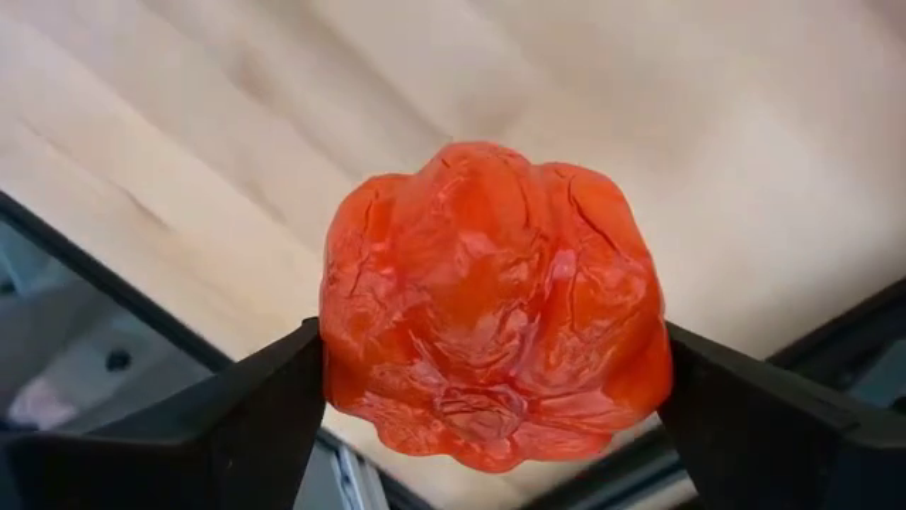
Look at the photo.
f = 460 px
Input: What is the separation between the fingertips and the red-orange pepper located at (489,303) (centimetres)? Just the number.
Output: 3
